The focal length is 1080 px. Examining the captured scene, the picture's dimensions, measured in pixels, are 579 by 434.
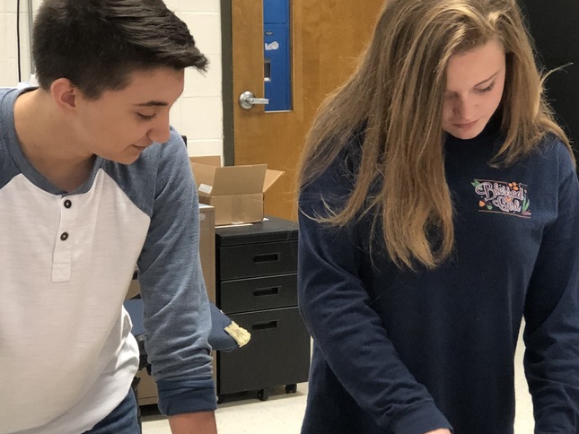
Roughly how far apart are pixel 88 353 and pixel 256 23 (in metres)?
3.80

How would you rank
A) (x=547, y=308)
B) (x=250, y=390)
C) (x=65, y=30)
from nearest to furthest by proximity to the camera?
1. (x=65, y=30)
2. (x=547, y=308)
3. (x=250, y=390)

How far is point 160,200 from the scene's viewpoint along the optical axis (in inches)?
55.7

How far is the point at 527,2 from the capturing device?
492 centimetres

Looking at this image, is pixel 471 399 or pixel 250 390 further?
pixel 250 390

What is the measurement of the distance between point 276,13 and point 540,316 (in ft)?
12.6

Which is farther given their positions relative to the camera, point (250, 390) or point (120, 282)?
point (250, 390)

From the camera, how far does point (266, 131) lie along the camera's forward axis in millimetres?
5168

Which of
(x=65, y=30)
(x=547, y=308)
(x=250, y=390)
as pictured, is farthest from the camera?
(x=250, y=390)

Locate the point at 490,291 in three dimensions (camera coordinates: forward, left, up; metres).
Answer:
(1.40, -0.26, -0.10)

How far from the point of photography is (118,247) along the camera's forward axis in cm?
140

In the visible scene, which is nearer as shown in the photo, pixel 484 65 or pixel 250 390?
pixel 484 65

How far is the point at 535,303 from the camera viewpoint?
1.49 meters

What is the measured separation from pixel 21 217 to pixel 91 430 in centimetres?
35

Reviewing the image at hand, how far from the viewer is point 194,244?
1.45 meters

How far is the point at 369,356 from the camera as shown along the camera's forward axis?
134 cm

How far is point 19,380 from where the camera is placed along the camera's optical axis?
1.42 meters

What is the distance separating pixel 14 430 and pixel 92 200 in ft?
1.14

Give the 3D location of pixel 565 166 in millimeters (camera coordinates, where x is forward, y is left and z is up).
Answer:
(1460, -374, 69)

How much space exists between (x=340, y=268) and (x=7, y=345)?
1.44 feet

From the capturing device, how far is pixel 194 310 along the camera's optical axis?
1.42 metres

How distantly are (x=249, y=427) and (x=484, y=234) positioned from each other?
8.14 ft

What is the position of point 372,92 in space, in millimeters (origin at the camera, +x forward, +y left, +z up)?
(1412, -108, 162)
